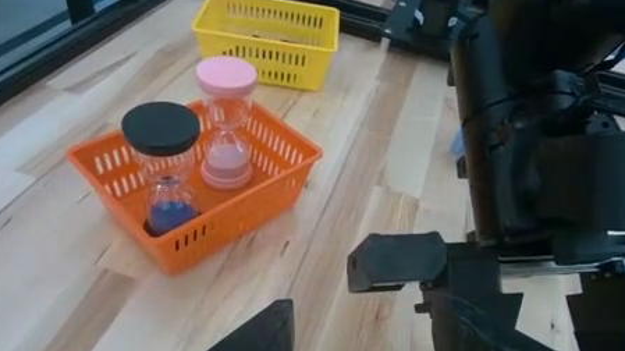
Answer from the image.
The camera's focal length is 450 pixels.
> How far is the orange basket at [286, 153] from my fingertips? Use a full sentence.
The orange basket at [286, 153] lies roughly 28.4 cm from the fingertips.
> On the wrist camera, does the arm need to shift up or down to be pointed dead at the pink cap at [227, 74]? Use a full sentence.
In my own camera frame, to point at the pink cap at [227, 74] I have to go up.
> Depth estimate for the pink cap at [227, 74], please. Use a full sentence.
The camera sees the pink cap at [227, 74] at a depth of 32.6 cm.
> How far should the hand move laterally to line up with the pink cap at [227, 74]? Use a full sentence.
The left/right displacement of the pink cap at [227, 74] relative to the tool tip is 8.3 cm to the left.
